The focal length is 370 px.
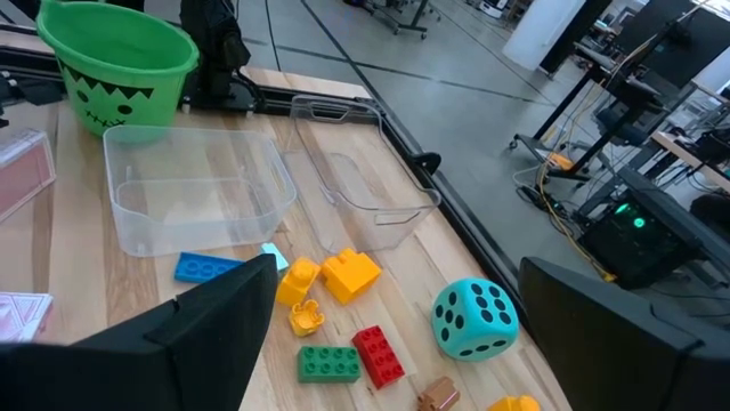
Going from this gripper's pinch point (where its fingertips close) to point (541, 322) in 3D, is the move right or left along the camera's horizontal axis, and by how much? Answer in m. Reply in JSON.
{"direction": "right", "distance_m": 0.035}

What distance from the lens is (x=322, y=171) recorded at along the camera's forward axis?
2.171ft

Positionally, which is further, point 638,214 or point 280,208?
point 638,214

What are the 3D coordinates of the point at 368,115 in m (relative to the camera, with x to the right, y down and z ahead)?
(0.010, -0.208, 0.842)

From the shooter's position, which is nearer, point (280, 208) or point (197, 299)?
point (197, 299)

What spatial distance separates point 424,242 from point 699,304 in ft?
11.584

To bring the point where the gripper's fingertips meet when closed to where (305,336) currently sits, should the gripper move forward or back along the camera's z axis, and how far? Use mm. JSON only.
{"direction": "forward", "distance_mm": 316}

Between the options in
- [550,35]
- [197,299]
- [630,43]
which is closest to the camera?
[197,299]

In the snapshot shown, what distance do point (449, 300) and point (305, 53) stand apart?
3518 millimetres

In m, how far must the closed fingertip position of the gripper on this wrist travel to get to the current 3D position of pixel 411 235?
0.534

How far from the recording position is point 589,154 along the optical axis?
11.339 ft

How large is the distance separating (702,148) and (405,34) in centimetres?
392.0

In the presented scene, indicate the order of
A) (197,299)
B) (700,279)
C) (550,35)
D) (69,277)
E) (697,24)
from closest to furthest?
(197,299), (69,277), (697,24), (700,279), (550,35)

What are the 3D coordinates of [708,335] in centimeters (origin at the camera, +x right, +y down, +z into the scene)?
(5.8, 2.2, 6.2)

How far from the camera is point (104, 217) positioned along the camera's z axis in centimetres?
42.8

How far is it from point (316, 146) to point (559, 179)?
3.547 m

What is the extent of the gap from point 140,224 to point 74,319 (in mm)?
103

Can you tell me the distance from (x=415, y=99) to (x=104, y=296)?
365.7 cm

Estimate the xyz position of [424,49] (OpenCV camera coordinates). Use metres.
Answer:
(0.842, -2.196, 5.151)

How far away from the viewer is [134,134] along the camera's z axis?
0.470 m

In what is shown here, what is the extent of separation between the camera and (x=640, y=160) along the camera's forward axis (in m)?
2.967

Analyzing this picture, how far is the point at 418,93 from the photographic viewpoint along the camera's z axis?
3.902 m

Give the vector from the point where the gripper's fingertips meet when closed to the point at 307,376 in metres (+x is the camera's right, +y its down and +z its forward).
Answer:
(-0.069, 0.155, 0.271)

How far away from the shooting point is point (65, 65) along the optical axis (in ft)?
1.396

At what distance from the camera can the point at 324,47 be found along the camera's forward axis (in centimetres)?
384.0

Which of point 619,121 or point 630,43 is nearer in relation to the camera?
point 630,43

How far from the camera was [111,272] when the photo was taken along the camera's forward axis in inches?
15.26
